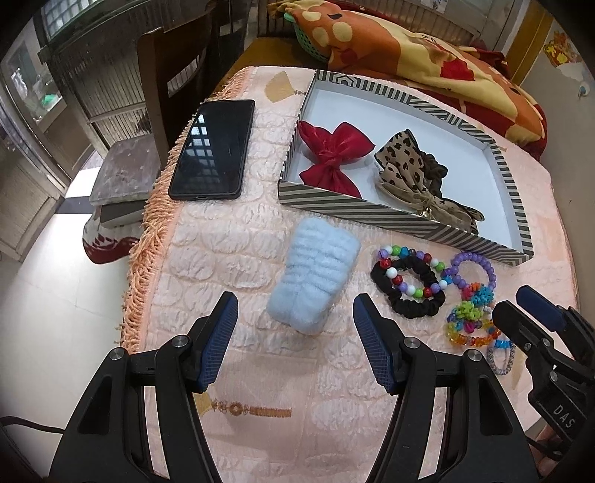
Range to the black phone in centimetres? Answer "not visible" if you can't see it.
Roughly 22 centimetres.

Point to the striped box tray, then give the depth in centimetres. Answer "not visible" if you can't see it.
[372, 219], 19 centimetres

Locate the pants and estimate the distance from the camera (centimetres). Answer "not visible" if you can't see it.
not visible

